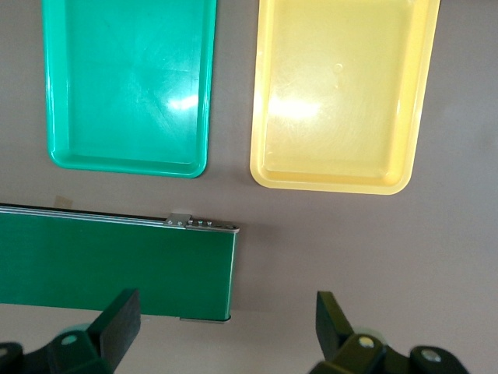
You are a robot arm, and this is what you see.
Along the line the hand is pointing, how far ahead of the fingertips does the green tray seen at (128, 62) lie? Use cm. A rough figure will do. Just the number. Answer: 34
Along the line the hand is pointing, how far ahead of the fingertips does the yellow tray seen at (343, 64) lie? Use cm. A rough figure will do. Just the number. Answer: 34
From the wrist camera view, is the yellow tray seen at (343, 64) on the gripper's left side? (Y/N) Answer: N
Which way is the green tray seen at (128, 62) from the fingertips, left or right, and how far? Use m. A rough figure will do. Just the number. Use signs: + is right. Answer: -0.18
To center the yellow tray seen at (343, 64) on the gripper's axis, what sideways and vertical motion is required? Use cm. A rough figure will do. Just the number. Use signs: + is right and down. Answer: (16, -22)
